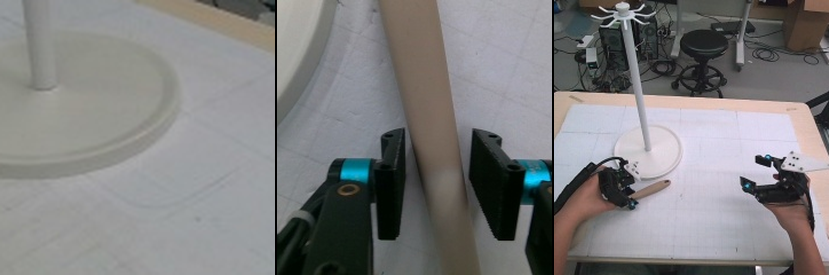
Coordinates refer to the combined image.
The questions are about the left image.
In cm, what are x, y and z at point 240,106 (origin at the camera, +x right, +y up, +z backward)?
(7.5, 2.2, -40.3)

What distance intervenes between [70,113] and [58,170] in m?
0.062

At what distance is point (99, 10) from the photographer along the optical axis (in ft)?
1.880

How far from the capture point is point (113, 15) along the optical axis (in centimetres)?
56.0

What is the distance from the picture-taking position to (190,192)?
0.319 metres

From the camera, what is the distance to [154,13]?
56.2 centimetres

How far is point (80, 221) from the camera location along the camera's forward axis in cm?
29.5

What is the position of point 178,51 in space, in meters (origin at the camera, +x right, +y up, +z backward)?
(0.034, 0.077, -0.483)

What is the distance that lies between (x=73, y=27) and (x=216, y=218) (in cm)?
30.1

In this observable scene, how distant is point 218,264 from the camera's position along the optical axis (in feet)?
0.891

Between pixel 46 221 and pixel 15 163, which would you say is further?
pixel 15 163

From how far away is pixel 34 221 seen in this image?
294 millimetres

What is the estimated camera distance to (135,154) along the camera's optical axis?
34.9 cm

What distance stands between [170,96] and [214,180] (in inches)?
3.54

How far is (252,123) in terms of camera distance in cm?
38.5

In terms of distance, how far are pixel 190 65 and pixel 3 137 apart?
18.5 centimetres

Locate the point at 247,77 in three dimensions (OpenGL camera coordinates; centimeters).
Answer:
(8.7, 4.8, -44.2)

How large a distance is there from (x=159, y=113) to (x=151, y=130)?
22 mm

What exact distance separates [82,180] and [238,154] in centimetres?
10.5
